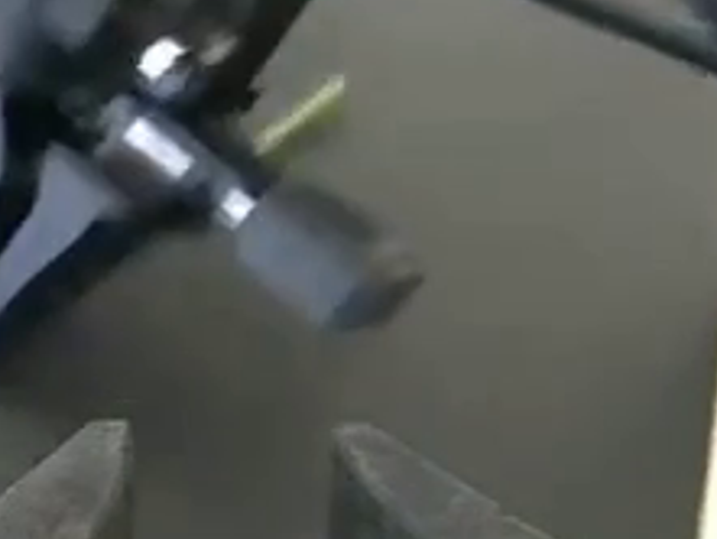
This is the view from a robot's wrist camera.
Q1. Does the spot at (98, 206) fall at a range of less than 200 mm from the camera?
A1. No.

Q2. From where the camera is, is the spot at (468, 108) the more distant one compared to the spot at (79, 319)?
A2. Yes.

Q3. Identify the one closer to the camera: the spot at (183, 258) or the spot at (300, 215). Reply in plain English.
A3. The spot at (300, 215), I think.

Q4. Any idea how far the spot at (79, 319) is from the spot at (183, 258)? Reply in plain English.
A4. Straight line: 40 mm.

